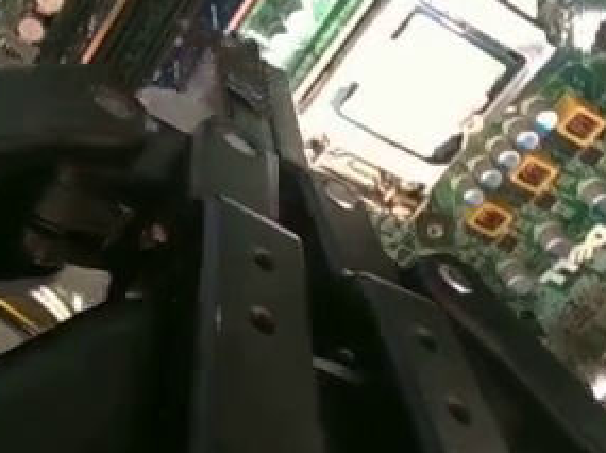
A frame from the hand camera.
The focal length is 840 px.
Which sits in front relative to the camera, the surface at <562, 62> or the surface at <9, 330>? The surface at <562, 62>
What distance separates the surface at <549, 430> from the camera? 0.103 m
What's the camera's distance to the surface at <522, 9>? 0.211 m
Looking at this photo, what's the depth of the surface at <411, 226>? 0.254 m
depth from camera for the surface at <587, 37> 0.223 m
How far is the surface at <581, 73> from me, looking through this camera? 0.229 m
